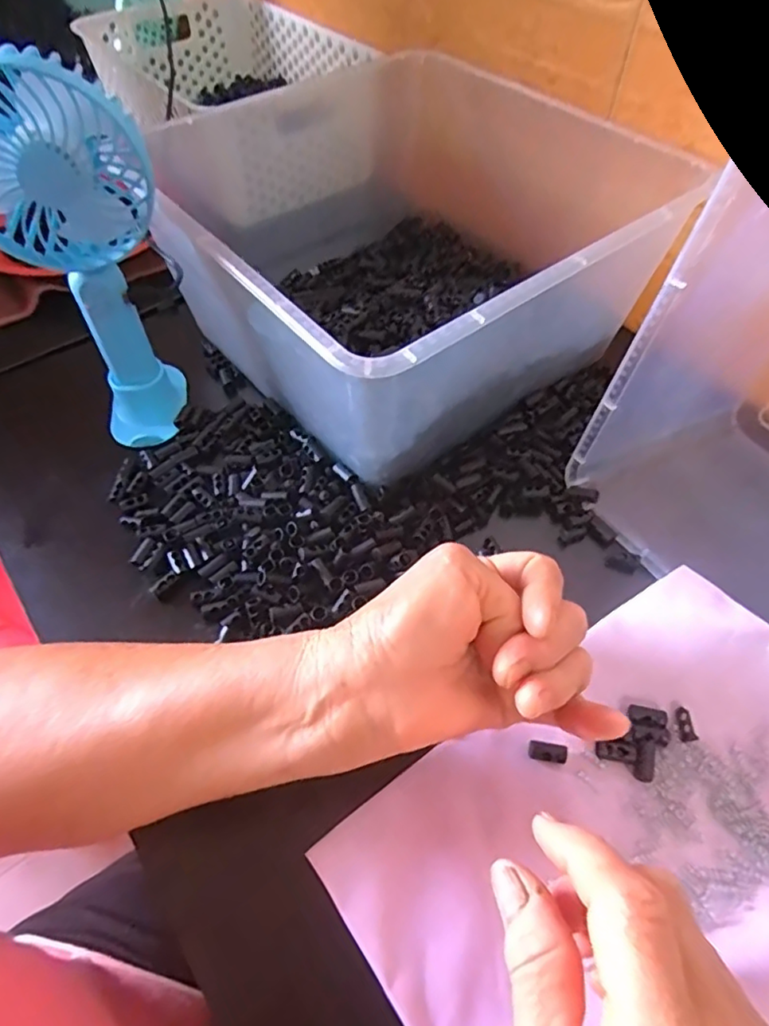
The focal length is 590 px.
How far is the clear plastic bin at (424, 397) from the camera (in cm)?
45.6
